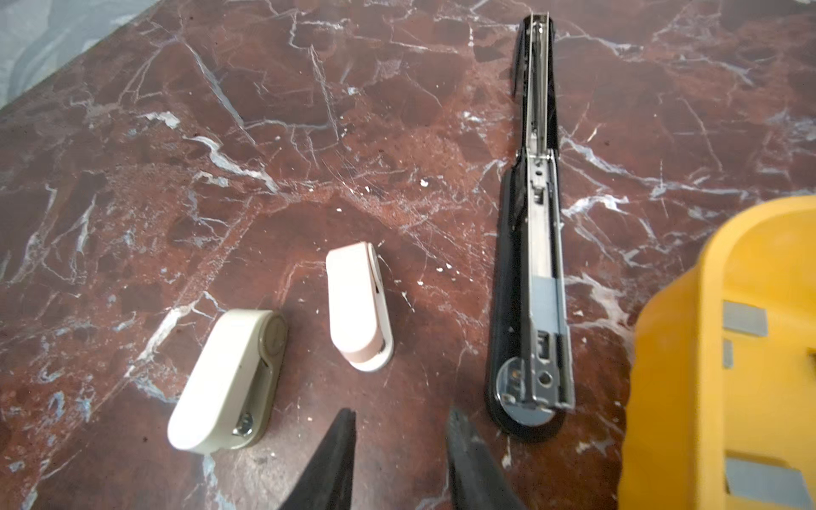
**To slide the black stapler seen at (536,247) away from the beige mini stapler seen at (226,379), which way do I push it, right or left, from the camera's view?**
Right

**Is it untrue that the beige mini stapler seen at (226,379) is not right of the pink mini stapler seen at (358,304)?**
No

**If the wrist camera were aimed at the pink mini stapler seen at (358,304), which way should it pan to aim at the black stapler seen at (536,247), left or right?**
Right

